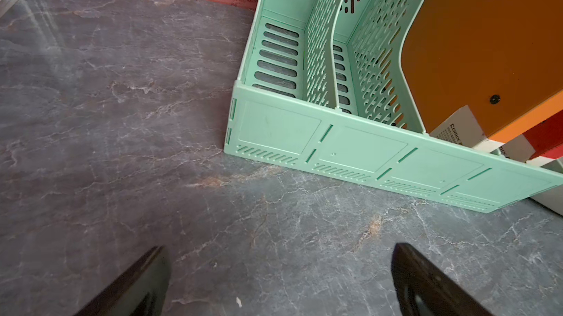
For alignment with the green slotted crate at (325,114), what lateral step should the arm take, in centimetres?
Right 3.5 cm.
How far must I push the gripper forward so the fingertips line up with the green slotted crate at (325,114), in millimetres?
102 mm.
